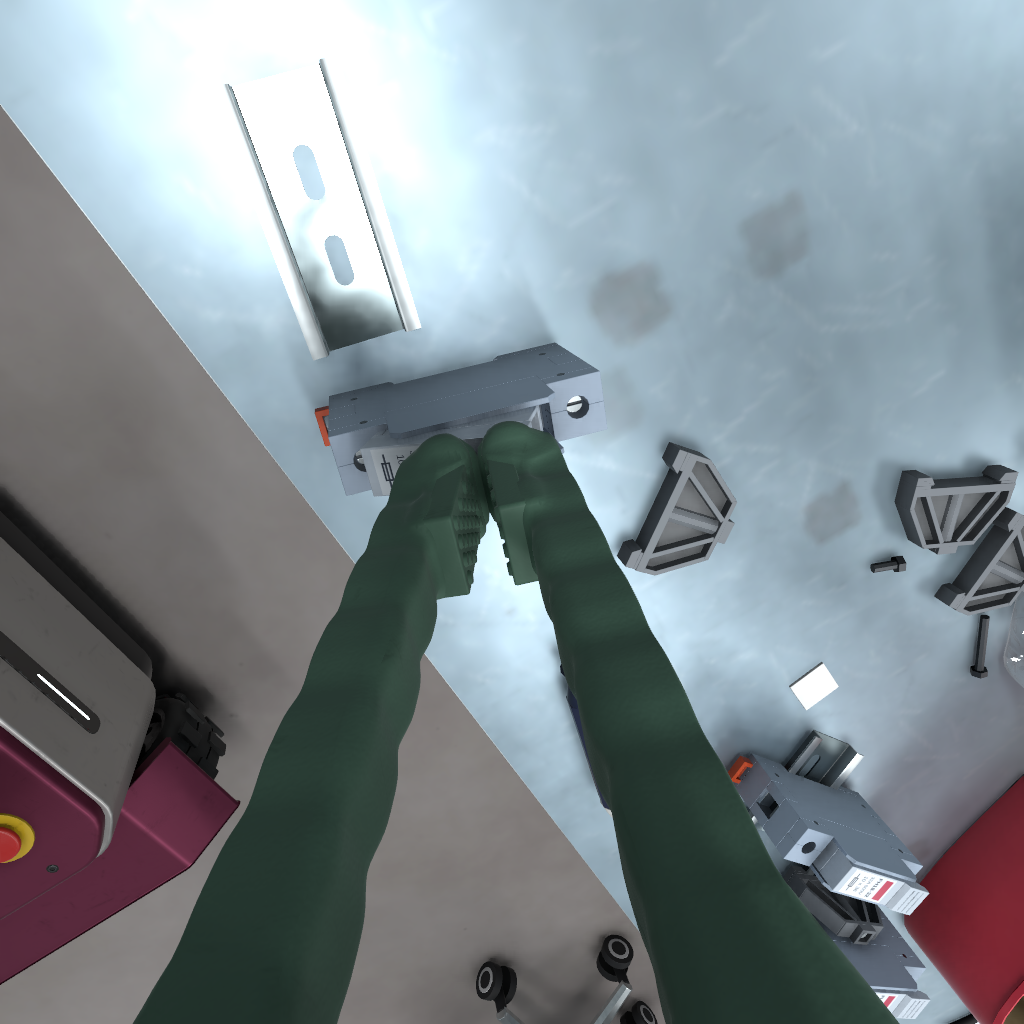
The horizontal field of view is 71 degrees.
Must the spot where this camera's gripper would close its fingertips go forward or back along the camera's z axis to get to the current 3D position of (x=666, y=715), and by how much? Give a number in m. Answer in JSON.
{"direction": "back", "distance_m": 0.092}

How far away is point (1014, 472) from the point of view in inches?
11.89

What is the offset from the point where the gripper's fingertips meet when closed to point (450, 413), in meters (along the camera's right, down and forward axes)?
(-0.010, -0.019, 0.020)

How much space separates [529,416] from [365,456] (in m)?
0.044

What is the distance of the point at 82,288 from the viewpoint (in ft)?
2.110

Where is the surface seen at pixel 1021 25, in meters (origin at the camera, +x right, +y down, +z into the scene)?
(0.169, -0.162, 0.239)

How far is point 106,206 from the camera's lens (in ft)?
0.660

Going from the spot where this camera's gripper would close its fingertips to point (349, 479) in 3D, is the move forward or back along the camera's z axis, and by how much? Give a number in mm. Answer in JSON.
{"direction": "forward", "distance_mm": 27}

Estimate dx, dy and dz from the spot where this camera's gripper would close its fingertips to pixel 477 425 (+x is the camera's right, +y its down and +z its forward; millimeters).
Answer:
(-2, -15, 13)

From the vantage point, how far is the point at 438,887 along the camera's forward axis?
103.7cm

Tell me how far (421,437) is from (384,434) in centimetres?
1.4

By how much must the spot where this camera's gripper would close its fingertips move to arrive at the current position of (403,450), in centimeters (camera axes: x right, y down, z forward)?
(-2.1, -0.8, 1.1)

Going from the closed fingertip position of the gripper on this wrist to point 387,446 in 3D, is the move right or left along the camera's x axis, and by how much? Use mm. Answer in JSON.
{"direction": "left", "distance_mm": 25}

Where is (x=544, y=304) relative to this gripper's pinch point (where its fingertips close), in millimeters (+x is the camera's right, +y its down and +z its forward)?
(18, -62, 66)

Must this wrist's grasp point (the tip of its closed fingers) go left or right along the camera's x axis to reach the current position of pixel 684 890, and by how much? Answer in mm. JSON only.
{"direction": "right", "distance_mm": 22}

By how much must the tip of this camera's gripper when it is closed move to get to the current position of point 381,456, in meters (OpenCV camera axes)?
(-0.027, -0.007, 0.013)

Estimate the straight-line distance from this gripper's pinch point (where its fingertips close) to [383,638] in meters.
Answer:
0.073

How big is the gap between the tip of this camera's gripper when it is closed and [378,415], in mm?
48

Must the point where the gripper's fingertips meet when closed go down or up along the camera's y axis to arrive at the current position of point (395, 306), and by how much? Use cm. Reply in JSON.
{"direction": "up", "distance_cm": 5.8}
